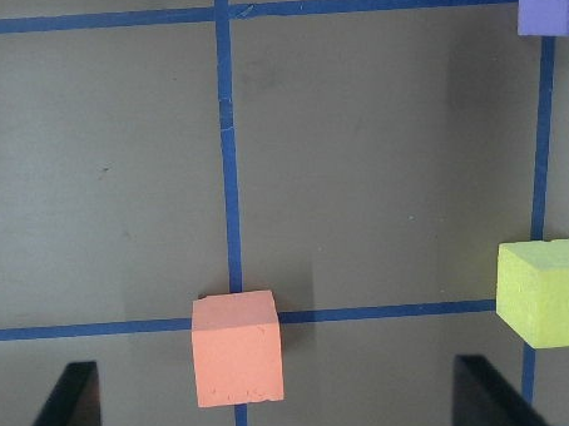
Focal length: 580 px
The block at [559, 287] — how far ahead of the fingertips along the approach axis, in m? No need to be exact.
Something like 0.23 m.
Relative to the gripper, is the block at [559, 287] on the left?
no
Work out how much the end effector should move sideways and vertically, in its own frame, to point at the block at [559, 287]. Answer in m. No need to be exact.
Move the gripper 0.21 m to the right and 0.05 m down.
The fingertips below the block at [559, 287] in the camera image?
Yes.
